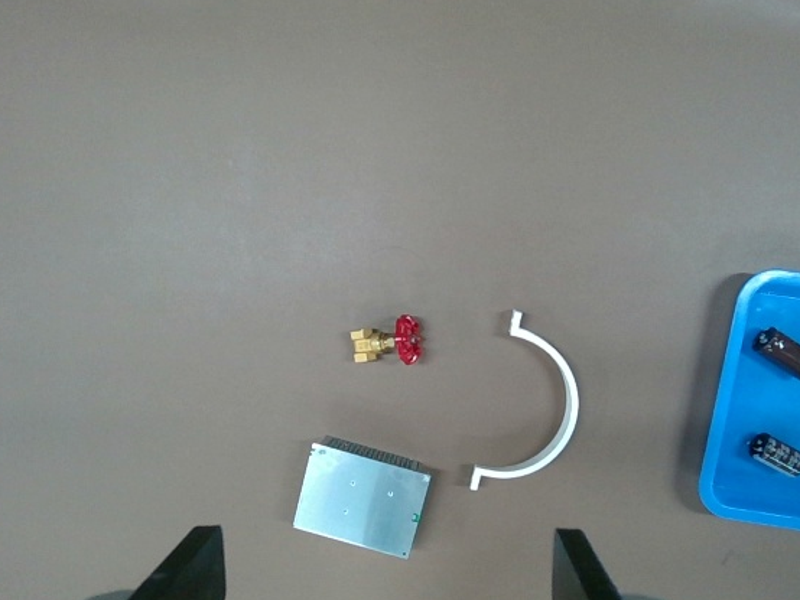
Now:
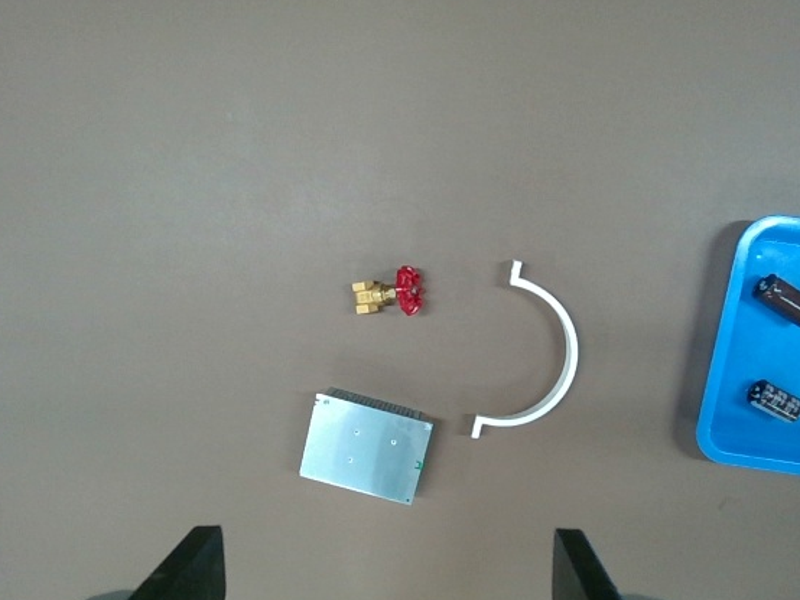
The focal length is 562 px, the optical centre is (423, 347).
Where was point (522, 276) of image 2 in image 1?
[522, 326]
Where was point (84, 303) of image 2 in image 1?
[77, 347]
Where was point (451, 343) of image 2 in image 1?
[450, 393]
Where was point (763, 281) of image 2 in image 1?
[763, 334]
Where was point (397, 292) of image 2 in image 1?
[396, 341]
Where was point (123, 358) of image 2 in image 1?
[115, 403]
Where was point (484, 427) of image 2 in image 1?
[483, 479]
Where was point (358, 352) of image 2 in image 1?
[356, 400]
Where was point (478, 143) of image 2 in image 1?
[479, 194]
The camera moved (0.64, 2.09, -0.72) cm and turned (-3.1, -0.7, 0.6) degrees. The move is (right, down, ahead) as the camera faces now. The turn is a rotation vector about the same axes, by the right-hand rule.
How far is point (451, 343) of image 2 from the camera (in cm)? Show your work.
Same point in image 1: (450, 393)
Lens distortion: small
Without the rotation = (450, 393) rotated by (3.1, 0.7, -0.6) degrees = (457, 362)
Disparity in y = 362 - 343 = 19 px
Pixels from centre = 362 - 347 = 15 px
Depth = (focal length · move down - pixels from centre · move ahead) / disparity = (562 · 2.09 - 15 · (-0.72)) / 19 = (1174.58 - (-10.8)) / 19 = 1185.38 / 19 = 62.4 cm
